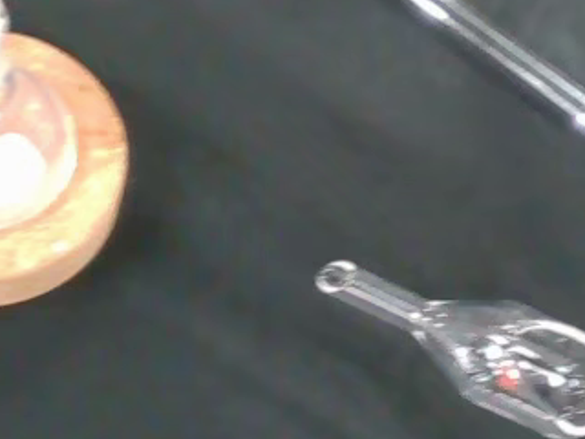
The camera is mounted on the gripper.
pixel 103,271 depth estimate: 14 inches.
3D dist pixel 549,438 to pixel 121,302: 6 inches.
Euclidean pixel 525,88–pixel 253,191: 5 inches.
camera-to-pixel 525,88 distance: 16 inches.
viewer distance to pixel 66,44: 15 inches.
lens-to-pixel 298,359 distance: 14 inches.
range to pixel 549,438: 15 inches.
pixel 121,302 depth from viewpoint: 14 inches.
